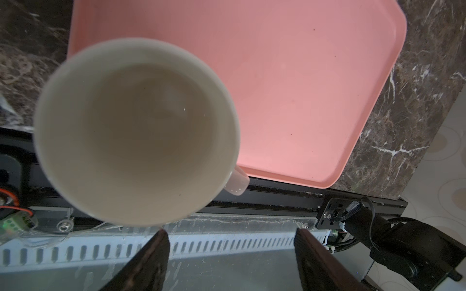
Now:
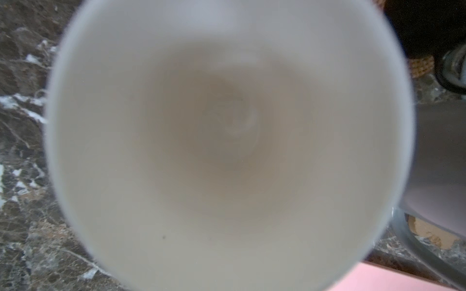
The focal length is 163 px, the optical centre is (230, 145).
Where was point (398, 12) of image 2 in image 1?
out of view
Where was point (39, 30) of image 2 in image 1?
out of view
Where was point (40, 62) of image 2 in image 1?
out of view
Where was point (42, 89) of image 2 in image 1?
out of view
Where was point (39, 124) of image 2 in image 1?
out of view
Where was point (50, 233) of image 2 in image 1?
out of view
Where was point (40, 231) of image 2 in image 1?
out of view
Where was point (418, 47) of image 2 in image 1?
out of view
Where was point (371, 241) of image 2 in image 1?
moved
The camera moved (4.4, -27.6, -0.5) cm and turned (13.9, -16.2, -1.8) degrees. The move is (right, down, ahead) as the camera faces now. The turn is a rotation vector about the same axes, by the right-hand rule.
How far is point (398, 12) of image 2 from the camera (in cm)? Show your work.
Match in image 1: out of view, so can't triangulate
Estimated depth ≈ 15.2 cm
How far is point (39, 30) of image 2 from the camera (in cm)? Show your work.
Match in image 1: out of view, so can't triangulate
Estimated depth ≈ 13.8 cm
